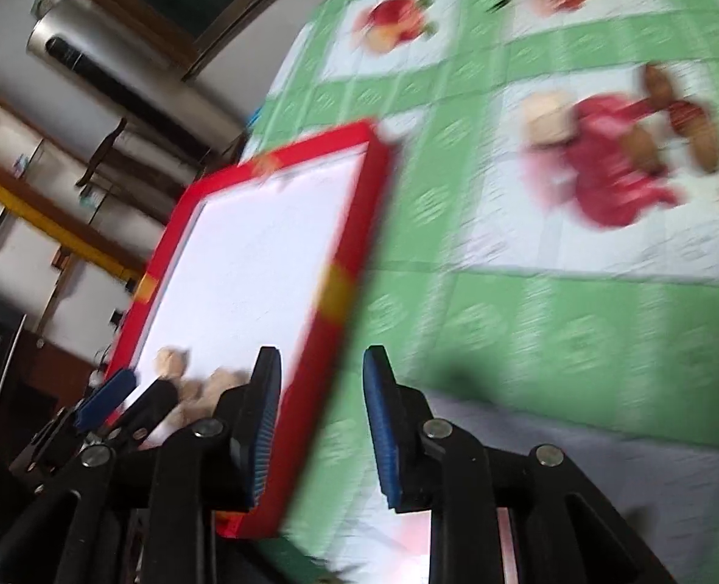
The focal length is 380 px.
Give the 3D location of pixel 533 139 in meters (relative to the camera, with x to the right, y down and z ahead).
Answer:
(0.088, -0.073, 0.161)

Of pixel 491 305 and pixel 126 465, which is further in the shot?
pixel 491 305

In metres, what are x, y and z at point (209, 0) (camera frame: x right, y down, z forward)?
(-0.700, -1.429, 1.318)

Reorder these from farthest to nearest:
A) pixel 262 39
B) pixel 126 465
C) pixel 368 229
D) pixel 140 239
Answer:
pixel 140 239 → pixel 262 39 → pixel 368 229 → pixel 126 465

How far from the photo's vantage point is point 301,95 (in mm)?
351

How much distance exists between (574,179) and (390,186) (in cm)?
11.8

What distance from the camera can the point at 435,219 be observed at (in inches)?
7.72

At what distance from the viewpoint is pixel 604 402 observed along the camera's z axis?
0.349 feet

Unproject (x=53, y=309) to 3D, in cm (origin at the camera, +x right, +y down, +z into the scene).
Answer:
(-157.1, 12.7, 146.5)

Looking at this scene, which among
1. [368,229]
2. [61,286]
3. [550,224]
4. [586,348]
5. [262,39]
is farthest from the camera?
[61,286]

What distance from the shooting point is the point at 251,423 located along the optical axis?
0.08 m

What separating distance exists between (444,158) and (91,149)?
1.99 metres

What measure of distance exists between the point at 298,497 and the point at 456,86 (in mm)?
279

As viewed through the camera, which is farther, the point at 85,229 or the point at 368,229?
the point at 85,229

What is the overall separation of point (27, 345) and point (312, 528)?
202.1 cm

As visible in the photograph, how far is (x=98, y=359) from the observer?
1.64 m

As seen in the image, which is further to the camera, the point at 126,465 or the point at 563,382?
the point at 563,382

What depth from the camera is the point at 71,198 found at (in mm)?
1475

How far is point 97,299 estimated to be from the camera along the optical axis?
5.414ft

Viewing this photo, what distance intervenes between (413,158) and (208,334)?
197 mm

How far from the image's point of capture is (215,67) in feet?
5.21

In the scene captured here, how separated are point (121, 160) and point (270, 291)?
159.3 cm

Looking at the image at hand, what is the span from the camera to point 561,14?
19.3cm
